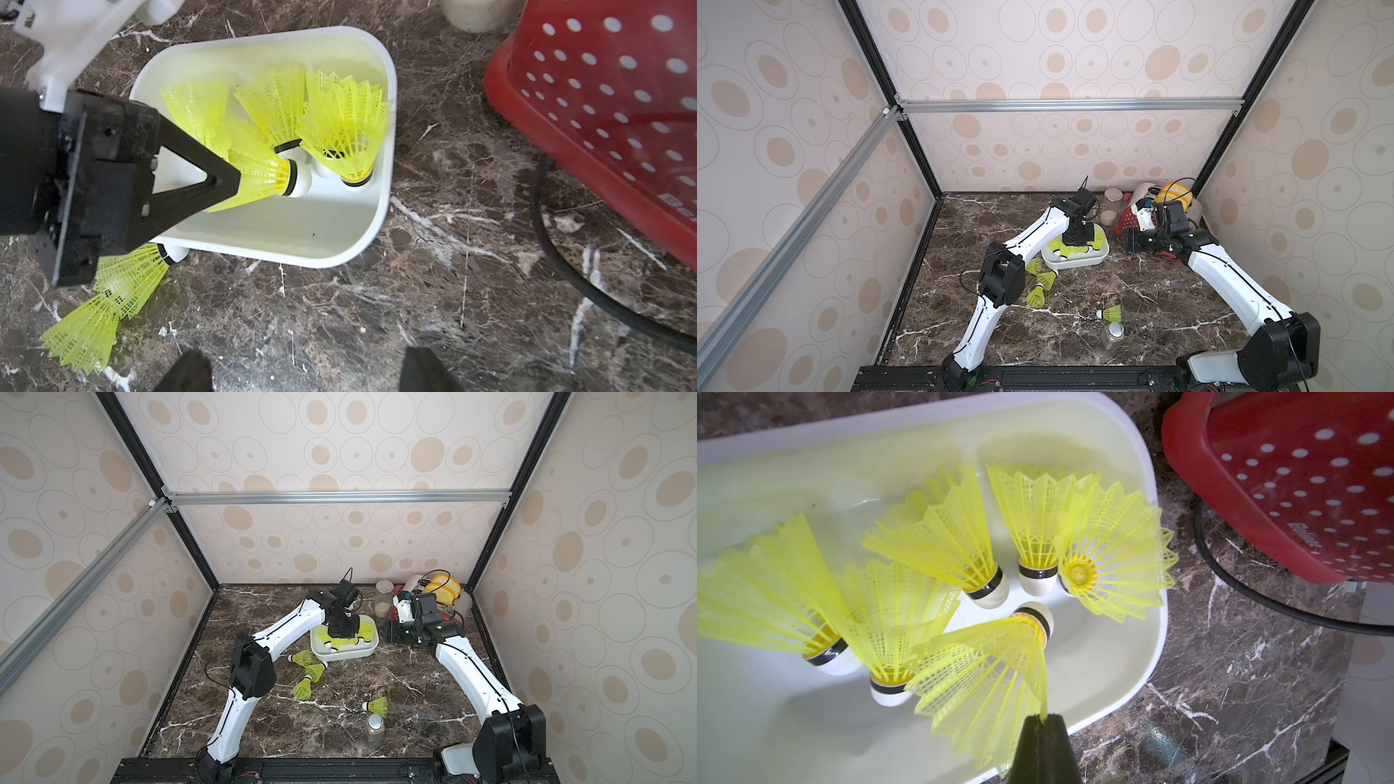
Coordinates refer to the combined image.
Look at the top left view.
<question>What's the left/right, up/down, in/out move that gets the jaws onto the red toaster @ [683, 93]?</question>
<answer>13.5 cm right; 5.0 cm up; 6.5 cm forward.</answer>
